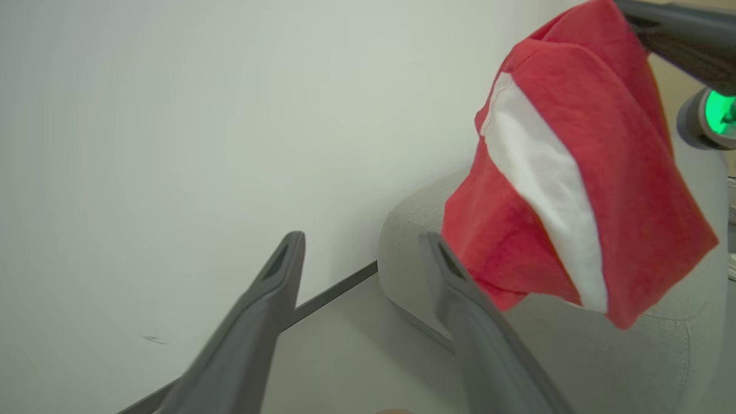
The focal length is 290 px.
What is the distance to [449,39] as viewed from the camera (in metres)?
0.858

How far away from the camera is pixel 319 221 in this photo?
78.0 cm

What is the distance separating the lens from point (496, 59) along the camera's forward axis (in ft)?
3.307

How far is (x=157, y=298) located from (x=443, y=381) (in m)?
0.653

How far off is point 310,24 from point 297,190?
0.364 meters

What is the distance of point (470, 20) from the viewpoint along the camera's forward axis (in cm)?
88.4

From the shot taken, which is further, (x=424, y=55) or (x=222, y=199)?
(x=424, y=55)

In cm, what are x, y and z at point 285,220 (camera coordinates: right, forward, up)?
(-20.4, 71.9, -3.4)

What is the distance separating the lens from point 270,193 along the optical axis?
0.678 metres

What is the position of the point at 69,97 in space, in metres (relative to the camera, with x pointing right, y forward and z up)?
(-0.470, 0.438, 0.173)

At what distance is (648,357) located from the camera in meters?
0.337

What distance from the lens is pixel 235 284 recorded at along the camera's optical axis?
0.684 m

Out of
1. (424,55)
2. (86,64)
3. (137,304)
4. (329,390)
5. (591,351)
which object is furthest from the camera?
(424,55)

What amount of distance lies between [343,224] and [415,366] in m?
0.413

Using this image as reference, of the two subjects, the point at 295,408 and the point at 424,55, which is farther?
the point at 424,55

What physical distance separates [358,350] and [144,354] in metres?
0.487

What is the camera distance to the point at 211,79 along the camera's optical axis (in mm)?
547

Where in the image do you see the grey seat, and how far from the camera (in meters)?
(663, 351), 0.330 meters
